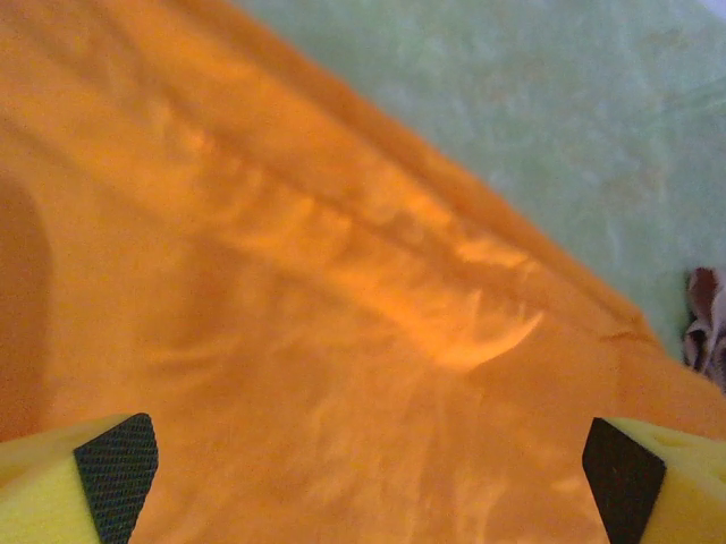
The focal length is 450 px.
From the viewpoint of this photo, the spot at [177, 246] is 5.8 in away.
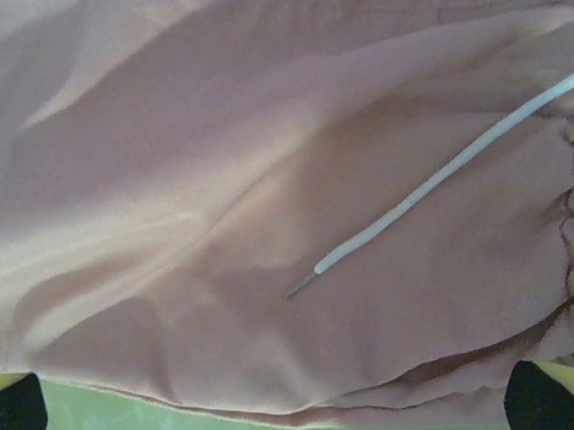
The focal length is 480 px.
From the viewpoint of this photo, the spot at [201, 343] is 9.5 in away.
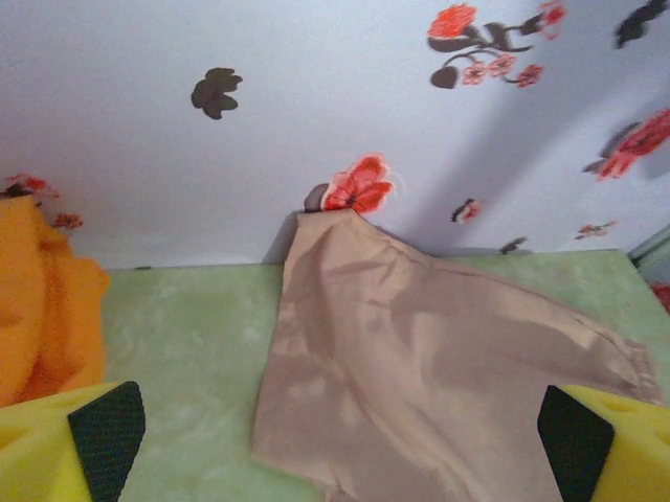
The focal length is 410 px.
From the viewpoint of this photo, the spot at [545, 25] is 12.0 in away.
